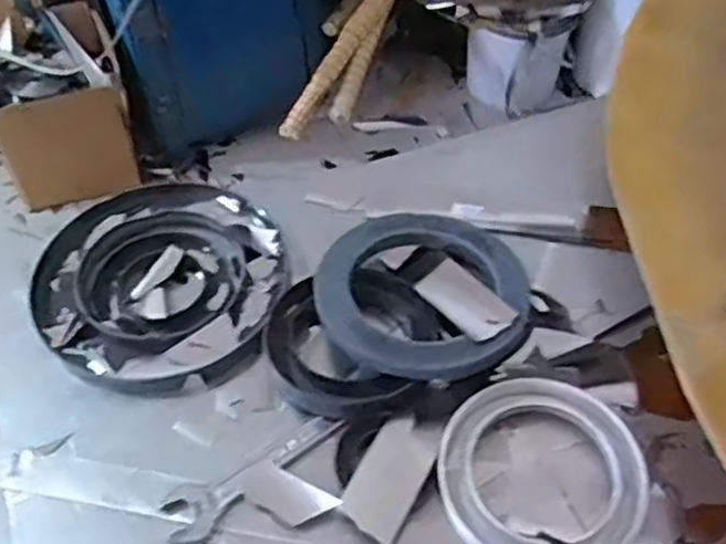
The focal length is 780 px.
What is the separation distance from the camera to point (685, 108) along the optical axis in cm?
62.3

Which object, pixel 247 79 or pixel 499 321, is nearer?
pixel 499 321

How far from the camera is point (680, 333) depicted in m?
0.514

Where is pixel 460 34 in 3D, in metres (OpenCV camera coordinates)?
(0.241, -0.584, 1.905)

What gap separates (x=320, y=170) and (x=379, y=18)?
0.354m

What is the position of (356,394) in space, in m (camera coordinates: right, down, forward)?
(-0.004, 0.085, 0.543)

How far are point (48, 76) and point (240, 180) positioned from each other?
1.398 ft

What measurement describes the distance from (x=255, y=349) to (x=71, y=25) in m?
1.327

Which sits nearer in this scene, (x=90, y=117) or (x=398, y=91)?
(x=90, y=117)

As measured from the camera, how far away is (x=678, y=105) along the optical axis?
0.627 meters

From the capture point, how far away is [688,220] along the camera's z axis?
1.895 ft

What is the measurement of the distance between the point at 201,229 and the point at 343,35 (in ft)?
3.684

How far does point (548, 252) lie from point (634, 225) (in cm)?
8.4

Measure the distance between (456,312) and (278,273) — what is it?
0.490 ft

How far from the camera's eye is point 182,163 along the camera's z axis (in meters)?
1.703

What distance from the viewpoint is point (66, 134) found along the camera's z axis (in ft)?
5.212

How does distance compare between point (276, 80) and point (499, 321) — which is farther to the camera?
point (276, 80)

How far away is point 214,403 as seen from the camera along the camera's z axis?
21.88 inches

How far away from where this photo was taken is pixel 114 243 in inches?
24.31

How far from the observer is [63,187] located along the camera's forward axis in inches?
64.59

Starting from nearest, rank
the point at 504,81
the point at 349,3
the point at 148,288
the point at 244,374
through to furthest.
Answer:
the point at 244,374
the point at 148,288
the point at 349,3
the point at 504,81

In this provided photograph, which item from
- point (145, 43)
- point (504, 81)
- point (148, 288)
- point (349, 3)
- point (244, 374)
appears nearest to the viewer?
point (244, 374)

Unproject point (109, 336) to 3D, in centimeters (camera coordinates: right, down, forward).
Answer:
(-18.4, 4.7, 57.6)
